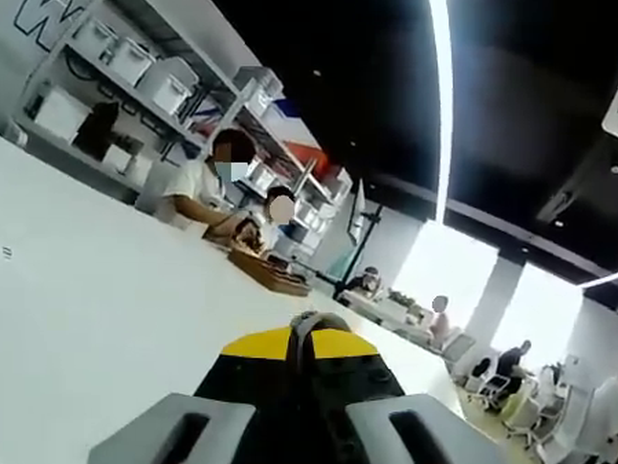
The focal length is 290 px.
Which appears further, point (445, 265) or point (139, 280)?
point (445, 265)

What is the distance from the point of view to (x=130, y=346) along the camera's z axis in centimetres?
25.4

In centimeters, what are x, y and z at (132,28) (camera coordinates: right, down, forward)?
(-144.6, -163.3, 162.2)

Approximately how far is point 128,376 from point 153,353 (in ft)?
0.215

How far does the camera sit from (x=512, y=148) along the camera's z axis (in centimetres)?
267.4

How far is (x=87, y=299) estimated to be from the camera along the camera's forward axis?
0.877ft

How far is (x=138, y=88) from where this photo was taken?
1669mm

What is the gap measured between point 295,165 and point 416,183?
2.306 meters

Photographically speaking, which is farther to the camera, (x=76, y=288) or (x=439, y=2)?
(x=439, y=2)

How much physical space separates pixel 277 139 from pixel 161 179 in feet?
5.621

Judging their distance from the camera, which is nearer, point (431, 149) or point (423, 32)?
point (423, 32)

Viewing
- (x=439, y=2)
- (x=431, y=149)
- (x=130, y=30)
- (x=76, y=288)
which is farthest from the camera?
(x=431, y=149)

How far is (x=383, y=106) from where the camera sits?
3124mm

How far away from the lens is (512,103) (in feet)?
6.889

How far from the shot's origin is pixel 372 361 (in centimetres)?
8.2

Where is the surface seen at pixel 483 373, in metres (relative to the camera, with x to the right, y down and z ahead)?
(3.284, 2.759, 4.297)

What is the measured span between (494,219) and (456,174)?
1382 mm

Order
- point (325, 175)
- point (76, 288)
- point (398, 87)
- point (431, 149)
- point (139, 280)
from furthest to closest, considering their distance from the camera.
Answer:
point (325, 175)
point (431, 149)
point (398, 87)
point (139, 280)
point (76, 288)

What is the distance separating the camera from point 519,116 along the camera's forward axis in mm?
2186

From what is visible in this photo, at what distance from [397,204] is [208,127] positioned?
400.0 centimetres

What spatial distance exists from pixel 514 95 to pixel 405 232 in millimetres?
3698

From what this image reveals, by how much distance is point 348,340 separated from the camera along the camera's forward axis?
95 millimetres

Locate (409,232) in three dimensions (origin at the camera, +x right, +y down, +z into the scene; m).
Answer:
(1.963, 0.030, 5.477)
